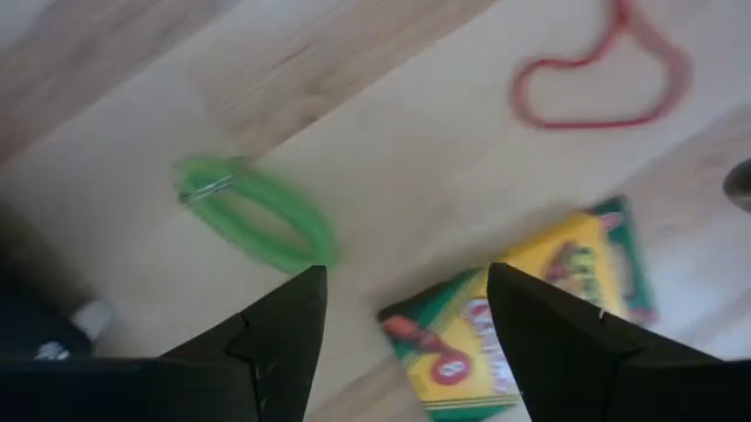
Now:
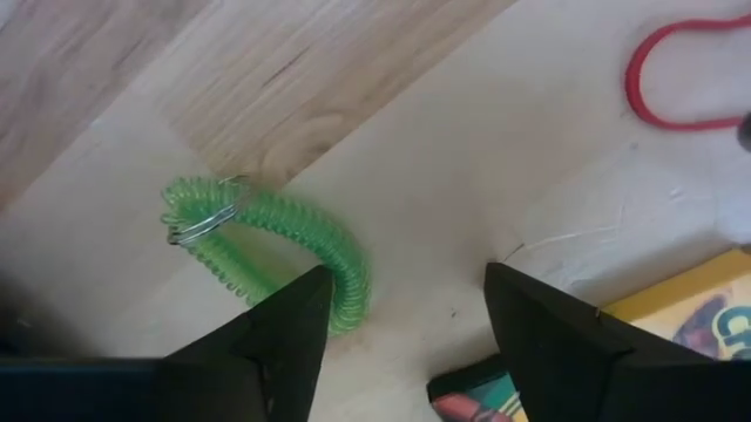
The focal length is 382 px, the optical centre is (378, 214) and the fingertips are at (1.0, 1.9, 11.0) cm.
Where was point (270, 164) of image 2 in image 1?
[270, 127]
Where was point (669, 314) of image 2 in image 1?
[538, 253]
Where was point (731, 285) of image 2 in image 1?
[574, 233]
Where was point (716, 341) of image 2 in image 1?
[567, 272]
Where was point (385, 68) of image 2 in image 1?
[368, 62]
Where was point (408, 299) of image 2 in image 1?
[365, 245]
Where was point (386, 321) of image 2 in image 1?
[348, 262]
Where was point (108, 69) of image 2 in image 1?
[150, 40]
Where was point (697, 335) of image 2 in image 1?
[556, 268]
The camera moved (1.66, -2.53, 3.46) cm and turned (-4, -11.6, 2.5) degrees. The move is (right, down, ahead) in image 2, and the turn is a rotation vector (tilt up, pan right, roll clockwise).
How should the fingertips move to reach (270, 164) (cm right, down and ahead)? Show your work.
In image 1: (270, 127)
Lens distortion: small
Corrected for the turn = (270, 127) rotated by (4, 11.6, -2.5) degrees = (345, 105)
Parallax in x = 345 - 270 = 75 px
Pixels from centre = 345 - 378 = -33 px
Depth = (focal length * move right - pixels from centre * move ahead) / parallax = (382 * 1.66 - (-33) * 3.46) / 75 = (634.12 - (-114.18)) / 75 = 748.3 / 75 = 10.0 cm
Right of the camera = (x - centre x) * depth / focal length = (270 - 378) * 10.0 / 382 = -2.8 cm
Down from the camera = (y - centre y) * depth / focal length = (164 - 214) * 10.0 / 382 = -1.3 cm
Offset = (right, down, depth) - fingertips = (-2.8, -1.3, 10.0) - (1.0, 1.9, 11.0) = (-3.8, -3.2, -1.0) cm
Would closing now pinch that exact spot? no
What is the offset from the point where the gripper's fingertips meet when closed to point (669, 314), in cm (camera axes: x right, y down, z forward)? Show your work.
In image 1: (538, 253)
Lens distortion: small
Corrected for the turn = (538, 253) rotated by (4, 11.6, -2.5) degrees = (639, 219)
Parallax in y = 219 - 314 = -95 px
Pixels from centre = 219 - 214 = 5 px
Depth = (focal length * move down - pixels from centre * move ahead) / parallax = (382 * (-2.53) - 5 * 3.46) / (-95) = (-966.46 - 17.3) / (-95) = -983.76 / (-95) = 10.4 cm
Right of the camera: about 8.1 cm
Down from the camera: about 2.7 cm
Offset = (right, down, depth) - fingertips = (8.1, 2.7, 10.4) - (1.0, 1.9, 11.0) = (7.1, 0.8, -0.6) cm
Would closing now pinch that exact spot? no
